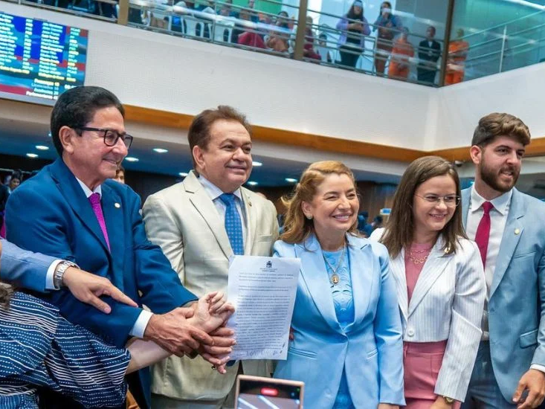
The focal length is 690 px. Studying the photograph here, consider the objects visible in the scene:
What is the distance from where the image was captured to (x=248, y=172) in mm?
2704

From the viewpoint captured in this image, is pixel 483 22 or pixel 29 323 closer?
pixel 29 323

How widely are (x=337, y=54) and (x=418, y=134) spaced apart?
175 cm

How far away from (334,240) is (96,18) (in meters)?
6.90

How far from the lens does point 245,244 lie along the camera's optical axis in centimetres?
260

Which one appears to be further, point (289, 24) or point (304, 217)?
point (289, 24)

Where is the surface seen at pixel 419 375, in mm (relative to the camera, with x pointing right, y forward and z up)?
(535, 2540, -620)

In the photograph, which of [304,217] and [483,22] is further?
[483,22]

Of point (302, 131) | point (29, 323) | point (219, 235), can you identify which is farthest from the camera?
point (302, 131)

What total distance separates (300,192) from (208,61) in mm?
6848

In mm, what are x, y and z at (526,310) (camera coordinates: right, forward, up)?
(978, 2707, -409)

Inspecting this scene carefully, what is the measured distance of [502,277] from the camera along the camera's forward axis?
8.86ft

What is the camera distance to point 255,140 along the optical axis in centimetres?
942

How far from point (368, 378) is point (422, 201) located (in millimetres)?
698

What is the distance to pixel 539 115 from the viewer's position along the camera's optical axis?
28.7 feet

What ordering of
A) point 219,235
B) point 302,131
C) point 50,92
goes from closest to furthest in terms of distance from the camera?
point 219,235
point 50,92
point 302,131

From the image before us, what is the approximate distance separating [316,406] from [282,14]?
8.03 meters

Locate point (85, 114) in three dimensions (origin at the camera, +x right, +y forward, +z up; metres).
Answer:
(-0.60, 2.22, 0.29)

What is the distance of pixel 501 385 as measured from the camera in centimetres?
265

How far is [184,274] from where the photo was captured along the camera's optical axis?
2518 mm

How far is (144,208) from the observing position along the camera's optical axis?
101 inches

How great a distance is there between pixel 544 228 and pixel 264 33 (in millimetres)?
7383

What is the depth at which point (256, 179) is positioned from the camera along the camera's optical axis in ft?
43.5
